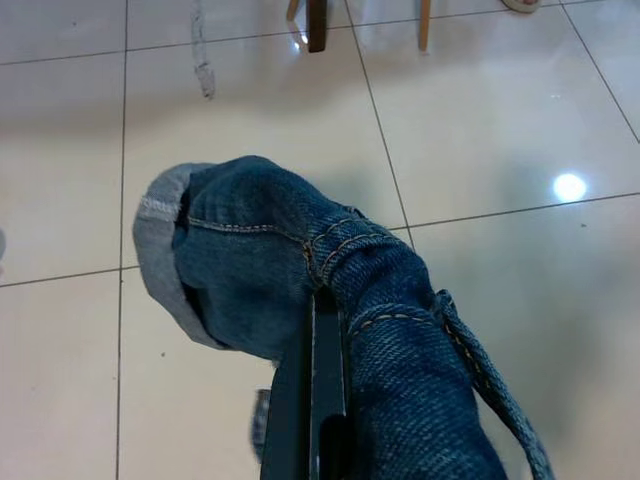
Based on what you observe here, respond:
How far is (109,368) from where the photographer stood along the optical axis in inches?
28.72

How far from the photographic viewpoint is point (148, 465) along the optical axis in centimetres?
67.5

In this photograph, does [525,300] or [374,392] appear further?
[525,300]

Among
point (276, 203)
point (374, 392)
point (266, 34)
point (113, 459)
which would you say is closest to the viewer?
point (374, 392)

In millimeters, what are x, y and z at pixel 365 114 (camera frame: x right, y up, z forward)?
(95, 280, 922)

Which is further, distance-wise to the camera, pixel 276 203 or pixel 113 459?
pixel 113 459

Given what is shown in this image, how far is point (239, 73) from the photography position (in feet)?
3.133

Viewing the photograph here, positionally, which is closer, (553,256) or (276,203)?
(276,203)

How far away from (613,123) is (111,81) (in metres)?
1.151

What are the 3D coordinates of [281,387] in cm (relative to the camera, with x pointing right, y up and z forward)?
(-0.8, -2.9, 7.9)

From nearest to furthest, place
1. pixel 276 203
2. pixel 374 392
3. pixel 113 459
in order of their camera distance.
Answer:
pixel 374 392 < pixel 276 203 < pixel 113 459

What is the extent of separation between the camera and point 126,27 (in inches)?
39.27

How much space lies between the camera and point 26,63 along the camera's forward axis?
37.22 inches

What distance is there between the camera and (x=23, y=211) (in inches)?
32.37

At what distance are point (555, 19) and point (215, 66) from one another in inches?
34.21

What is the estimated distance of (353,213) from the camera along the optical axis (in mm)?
118

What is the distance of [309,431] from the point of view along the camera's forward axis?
0.068 m

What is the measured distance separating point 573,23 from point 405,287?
4.173ft

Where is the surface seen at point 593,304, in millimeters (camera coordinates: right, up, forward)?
(535, -130, 809)

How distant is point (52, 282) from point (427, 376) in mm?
891

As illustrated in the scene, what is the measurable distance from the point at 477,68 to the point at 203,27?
0.675 metres

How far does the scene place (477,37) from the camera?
3.343 ft
